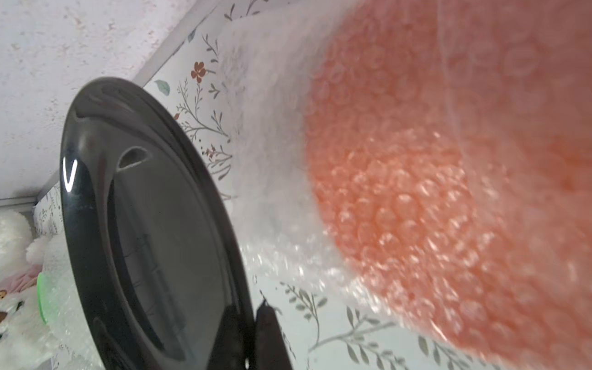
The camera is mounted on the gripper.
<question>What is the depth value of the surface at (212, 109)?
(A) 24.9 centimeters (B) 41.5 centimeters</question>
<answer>A</answer>
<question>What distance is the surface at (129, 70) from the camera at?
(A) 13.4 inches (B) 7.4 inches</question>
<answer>A</answer>
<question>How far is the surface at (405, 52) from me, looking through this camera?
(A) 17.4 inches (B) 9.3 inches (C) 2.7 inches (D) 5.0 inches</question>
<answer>D</answer>
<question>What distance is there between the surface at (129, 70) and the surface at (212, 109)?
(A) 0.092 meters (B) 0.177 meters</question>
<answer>B</answer>
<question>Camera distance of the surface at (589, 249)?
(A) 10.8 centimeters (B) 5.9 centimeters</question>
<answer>A</answer>
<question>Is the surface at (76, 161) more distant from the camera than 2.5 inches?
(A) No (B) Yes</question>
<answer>B</answer>
